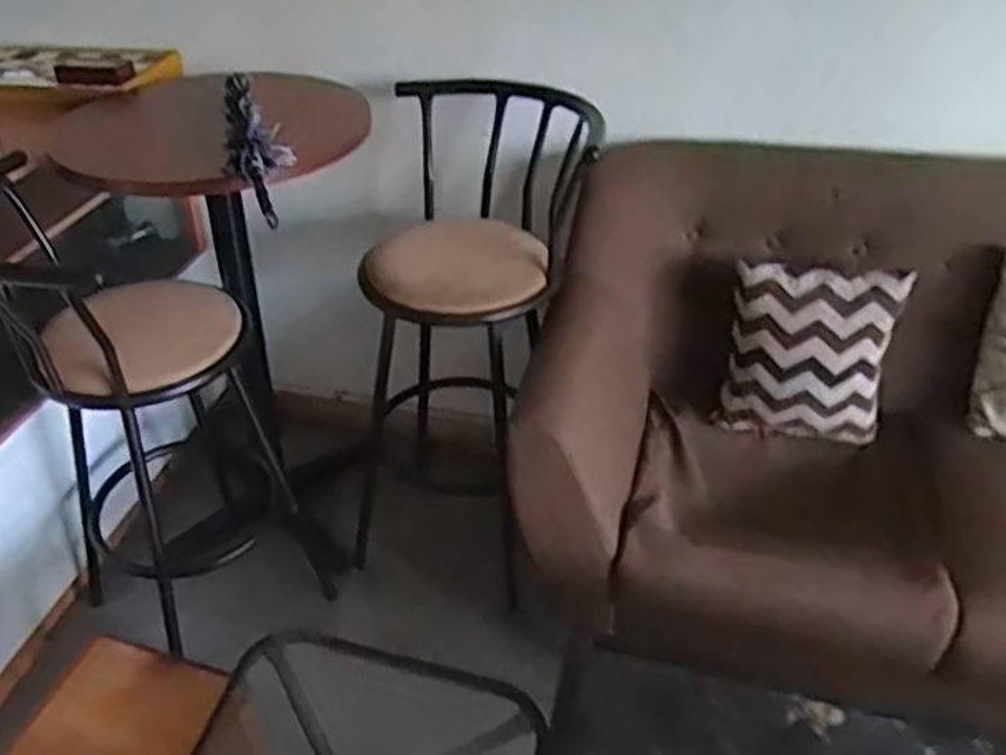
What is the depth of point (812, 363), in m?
1.519
